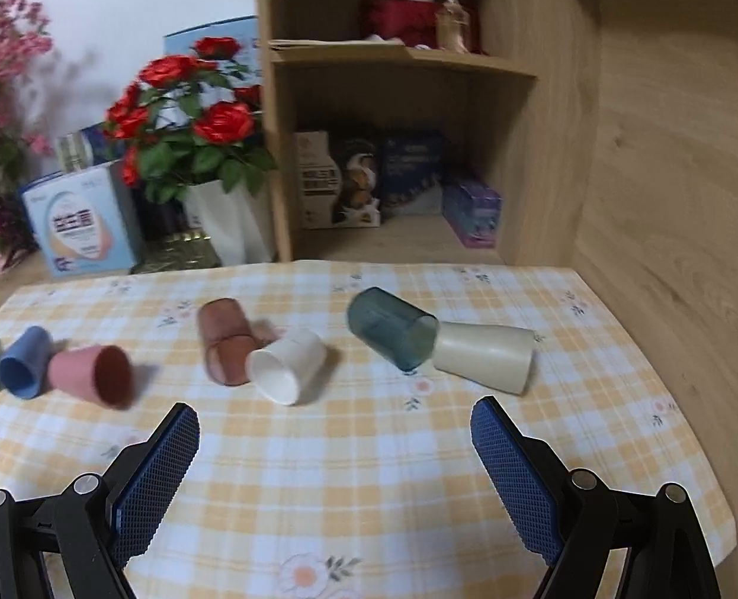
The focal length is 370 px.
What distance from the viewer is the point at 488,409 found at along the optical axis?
0.103 metres

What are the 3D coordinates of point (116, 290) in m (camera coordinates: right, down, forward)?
(-0.450, -0.019, 0.545)

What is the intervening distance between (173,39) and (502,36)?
684 mm

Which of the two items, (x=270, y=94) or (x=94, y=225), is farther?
(x=94, y=225)

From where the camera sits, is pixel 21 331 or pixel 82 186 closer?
pixel 21 331

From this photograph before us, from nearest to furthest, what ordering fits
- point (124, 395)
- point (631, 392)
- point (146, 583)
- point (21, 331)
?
point (146, 583) → point (124, 395) → point (631, 392) → point (21, 331)

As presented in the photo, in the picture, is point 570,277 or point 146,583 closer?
point 146,583

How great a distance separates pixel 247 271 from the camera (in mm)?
591

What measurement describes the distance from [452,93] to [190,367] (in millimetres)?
799

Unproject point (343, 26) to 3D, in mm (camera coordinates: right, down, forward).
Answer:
(-39, -607, 647)

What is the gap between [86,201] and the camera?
0.568m

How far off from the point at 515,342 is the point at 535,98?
0.402 meters

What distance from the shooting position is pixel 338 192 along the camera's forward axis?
2.462 ft

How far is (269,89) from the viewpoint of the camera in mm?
440

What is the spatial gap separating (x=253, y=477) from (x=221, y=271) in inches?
15.63

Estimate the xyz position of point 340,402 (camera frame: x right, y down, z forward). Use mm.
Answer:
(-28, 106, 367)

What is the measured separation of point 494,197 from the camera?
2.198 feet

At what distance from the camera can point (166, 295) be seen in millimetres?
532

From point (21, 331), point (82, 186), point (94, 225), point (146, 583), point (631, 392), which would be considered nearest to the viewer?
point (146, 583)

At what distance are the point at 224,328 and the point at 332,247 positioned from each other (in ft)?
1.271

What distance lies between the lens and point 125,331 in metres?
0.450

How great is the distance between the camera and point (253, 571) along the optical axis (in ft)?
0.700

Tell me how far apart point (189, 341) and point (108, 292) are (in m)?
0.264
